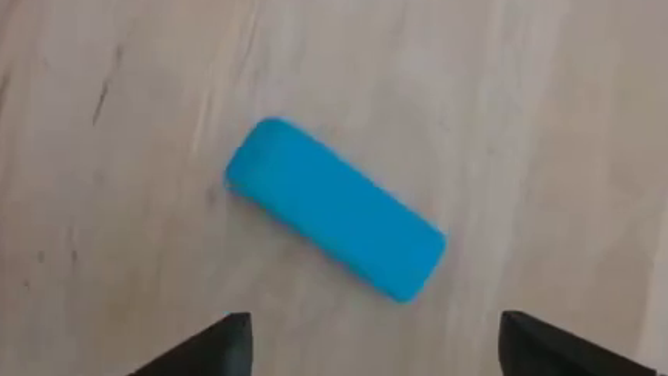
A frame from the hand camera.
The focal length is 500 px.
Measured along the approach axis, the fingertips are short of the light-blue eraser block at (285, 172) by 3.2 cm.
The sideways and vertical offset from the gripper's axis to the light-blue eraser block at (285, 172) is 2.1 cm left and 2.8 cm up.
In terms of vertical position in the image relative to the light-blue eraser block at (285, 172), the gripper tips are further down.
